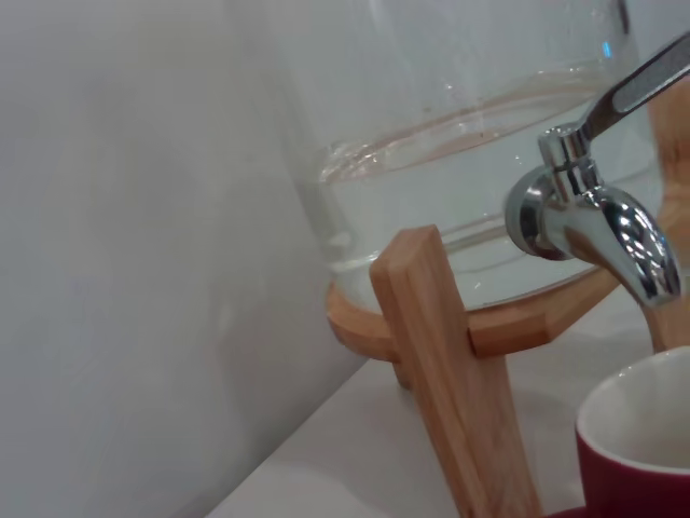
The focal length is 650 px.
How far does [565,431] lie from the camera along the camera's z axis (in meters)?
0.323

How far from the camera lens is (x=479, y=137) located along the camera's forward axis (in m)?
0.234

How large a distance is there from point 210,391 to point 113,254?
9.8cm

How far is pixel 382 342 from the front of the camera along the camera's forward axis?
25.2 cm

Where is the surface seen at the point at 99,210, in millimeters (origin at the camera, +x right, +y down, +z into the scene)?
(-116, -25, 324)

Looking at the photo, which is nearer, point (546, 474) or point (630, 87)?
point (630, 87)

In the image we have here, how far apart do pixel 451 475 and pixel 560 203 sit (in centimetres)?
9.9

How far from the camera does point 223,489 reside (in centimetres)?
38.0

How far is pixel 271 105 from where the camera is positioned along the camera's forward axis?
412 millimetres

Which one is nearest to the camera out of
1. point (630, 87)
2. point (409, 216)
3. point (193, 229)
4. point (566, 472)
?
point (630, 87)

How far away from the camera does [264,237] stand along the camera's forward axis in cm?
40.8

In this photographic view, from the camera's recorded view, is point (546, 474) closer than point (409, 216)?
No

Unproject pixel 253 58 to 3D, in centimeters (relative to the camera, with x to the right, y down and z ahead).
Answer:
(-5.1, -12.4, 40.1)

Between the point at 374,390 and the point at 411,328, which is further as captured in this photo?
the point at 374,390

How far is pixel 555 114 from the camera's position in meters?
0.223

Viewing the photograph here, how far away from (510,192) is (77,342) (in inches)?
8.40

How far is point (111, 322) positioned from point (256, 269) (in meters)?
0.100

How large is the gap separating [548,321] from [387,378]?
0.692 feet

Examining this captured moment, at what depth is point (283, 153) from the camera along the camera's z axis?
42.1 centimetres

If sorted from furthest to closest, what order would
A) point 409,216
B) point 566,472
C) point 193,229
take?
point 193,229, point 566,472, point 409,216

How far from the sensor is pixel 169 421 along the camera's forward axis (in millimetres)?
354

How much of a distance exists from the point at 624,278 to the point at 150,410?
249 millimetres

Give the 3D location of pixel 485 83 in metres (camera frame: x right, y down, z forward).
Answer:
(0.062, -0.074, 0.275)
